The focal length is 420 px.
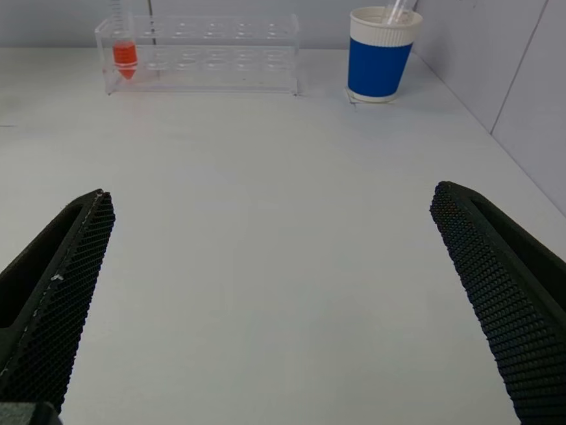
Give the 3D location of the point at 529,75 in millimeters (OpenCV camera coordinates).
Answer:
(223, -125, 409)

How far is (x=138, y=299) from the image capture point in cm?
26.3

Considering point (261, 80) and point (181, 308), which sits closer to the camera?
point (181, 308)

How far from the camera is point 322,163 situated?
1.325ft

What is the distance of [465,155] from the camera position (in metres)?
0.43

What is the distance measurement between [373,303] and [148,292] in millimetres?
145

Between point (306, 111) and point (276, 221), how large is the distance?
20.2 cm

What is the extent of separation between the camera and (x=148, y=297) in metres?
0.27

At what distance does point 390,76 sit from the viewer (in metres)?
0.49

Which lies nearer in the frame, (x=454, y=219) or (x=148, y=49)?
(x=454, y=219)

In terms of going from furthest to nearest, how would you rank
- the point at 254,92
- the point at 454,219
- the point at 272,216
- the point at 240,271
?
1. the point at 254,92
2. the point at 272,216
3. the point at 240,271
4. the point at 454,219

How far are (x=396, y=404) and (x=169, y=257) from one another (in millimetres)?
170

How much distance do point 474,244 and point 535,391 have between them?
0.113 ft

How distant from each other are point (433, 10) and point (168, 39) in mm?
390

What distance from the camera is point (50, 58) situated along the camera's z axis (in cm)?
58.8

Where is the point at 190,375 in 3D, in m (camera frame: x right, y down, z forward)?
(-0.051, 0.089, 0.225)

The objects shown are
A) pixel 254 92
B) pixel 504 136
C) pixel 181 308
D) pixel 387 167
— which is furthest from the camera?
pixel 254 92

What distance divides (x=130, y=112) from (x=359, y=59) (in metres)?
0.27

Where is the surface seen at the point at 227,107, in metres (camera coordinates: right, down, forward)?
(-0.065, -0.121, 0.485)

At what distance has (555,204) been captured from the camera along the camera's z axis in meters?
0.38

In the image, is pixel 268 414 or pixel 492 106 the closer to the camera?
pixel 268 414

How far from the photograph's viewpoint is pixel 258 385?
22.5 cm

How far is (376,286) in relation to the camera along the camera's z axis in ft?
0.94
